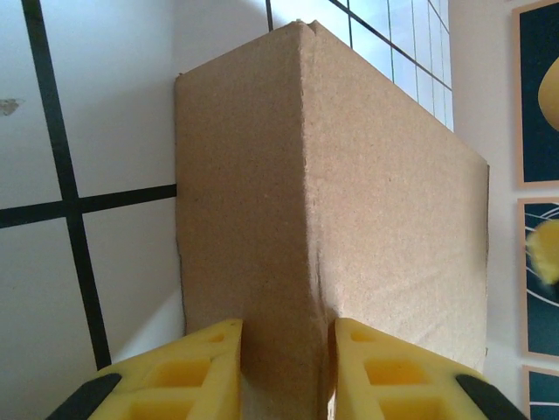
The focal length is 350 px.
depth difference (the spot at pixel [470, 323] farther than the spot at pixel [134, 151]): 142 mm
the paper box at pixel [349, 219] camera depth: 99 mm
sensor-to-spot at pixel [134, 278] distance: 99 mm
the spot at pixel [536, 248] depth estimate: 305 mm
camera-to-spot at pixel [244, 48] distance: 89 mm
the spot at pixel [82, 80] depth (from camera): 88 mm
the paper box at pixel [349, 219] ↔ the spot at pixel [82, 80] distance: 80 mm
